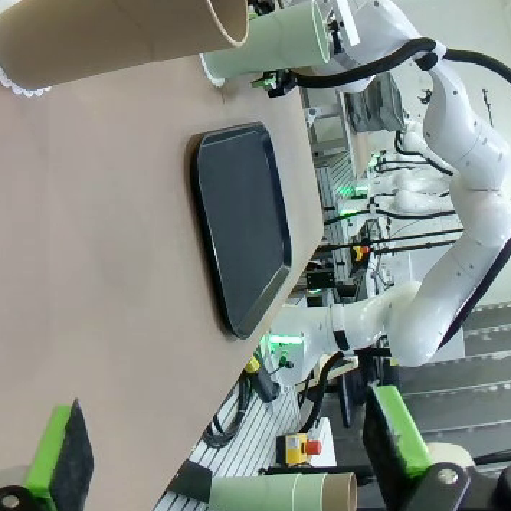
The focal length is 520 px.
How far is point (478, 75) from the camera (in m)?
3.582
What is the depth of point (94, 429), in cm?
36.7
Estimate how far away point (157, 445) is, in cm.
44.6
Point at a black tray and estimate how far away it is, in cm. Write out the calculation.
Pixel: (233, 164)
Opposite edges: (225, 130), (262, 315)
Span in the image = √((262 - 225)² + (315 - 130)²) = 189 px
Actual span ≈ 26.3 cm
Depth = focal length · actual span / span in the image = 520 · 26.3 / 189 = 72.4 cm
